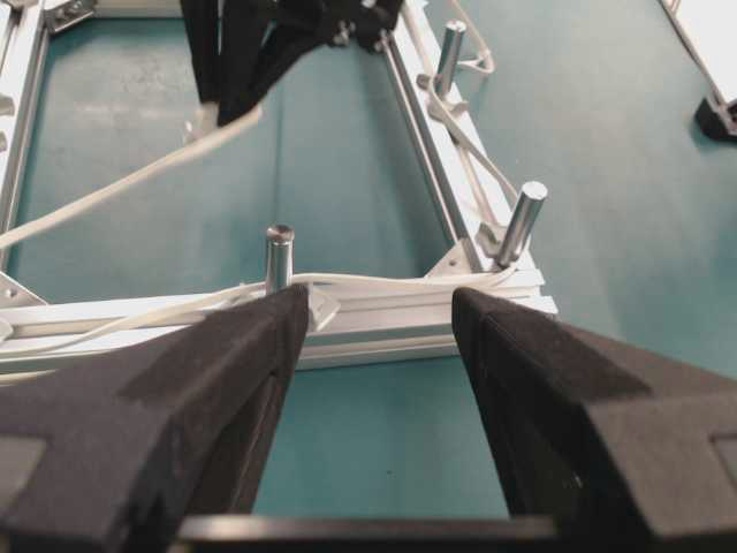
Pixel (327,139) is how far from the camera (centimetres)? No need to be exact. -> 49 centimetres.
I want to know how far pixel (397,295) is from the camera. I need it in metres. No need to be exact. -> 0.36 metres.
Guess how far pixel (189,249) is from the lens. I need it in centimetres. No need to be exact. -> 41 centimetres.
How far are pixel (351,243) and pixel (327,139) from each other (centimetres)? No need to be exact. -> 10 centimetres.
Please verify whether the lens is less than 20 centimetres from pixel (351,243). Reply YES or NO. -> NO.
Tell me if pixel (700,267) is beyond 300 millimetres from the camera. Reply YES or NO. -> YES.
